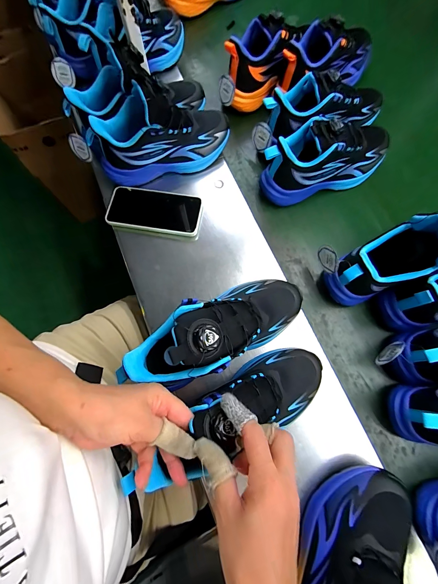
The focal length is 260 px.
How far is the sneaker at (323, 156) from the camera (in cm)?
46.4
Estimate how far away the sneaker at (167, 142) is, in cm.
44.7
